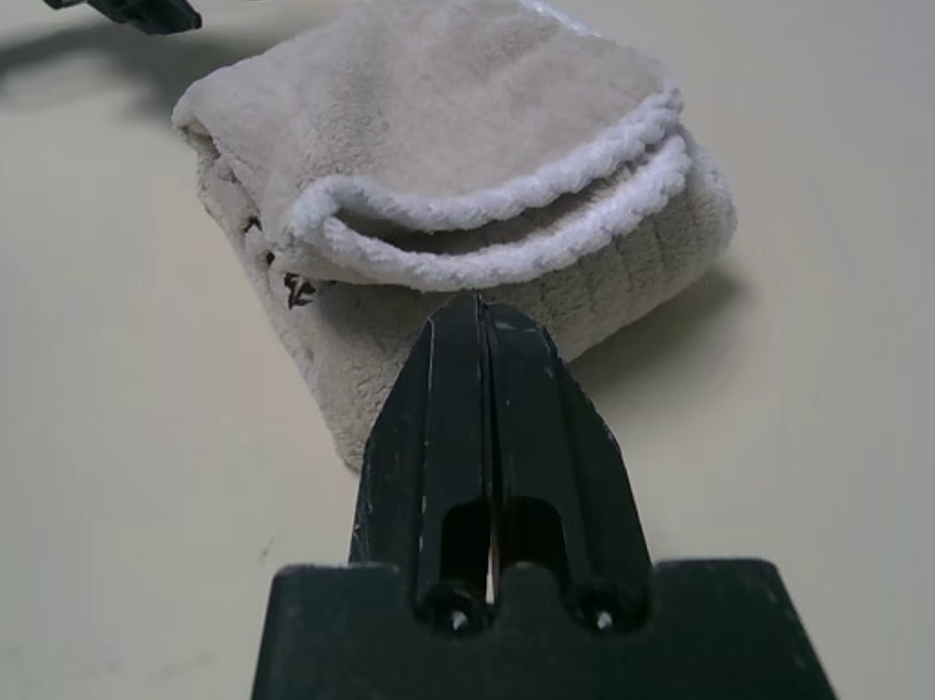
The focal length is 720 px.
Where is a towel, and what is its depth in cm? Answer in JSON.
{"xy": [451, 139], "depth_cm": 19.0}
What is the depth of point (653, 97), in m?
0.179
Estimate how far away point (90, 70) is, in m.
0.365
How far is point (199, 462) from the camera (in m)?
0.184
